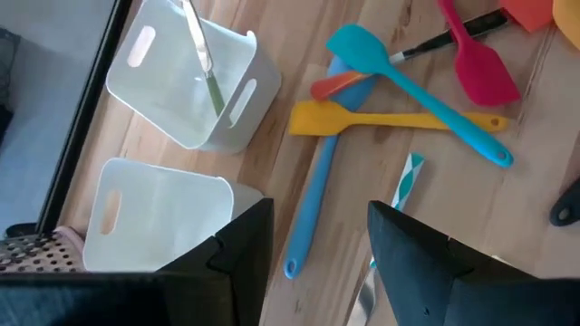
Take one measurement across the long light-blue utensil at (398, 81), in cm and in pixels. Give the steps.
Real span ≈ 20.6 cm
Edge pixels: (337, 31), (503, 167)
Span in pixels = √((503 − 337)² + (167 − 31)²) = 215 px
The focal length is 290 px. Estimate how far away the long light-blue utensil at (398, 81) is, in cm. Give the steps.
Distance = focal length × real span ÷ span in pixels = 290 × 20.6 ÷ 215 = 27.8 cm
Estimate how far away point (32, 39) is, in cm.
227.1
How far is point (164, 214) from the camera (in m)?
0.41
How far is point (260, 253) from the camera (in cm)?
8.7
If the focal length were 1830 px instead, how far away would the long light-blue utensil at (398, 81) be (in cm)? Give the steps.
Distance = focal length × real span ÷ span in pixels = 1830 × 20.6 ÷ 215 = 175.3 cm
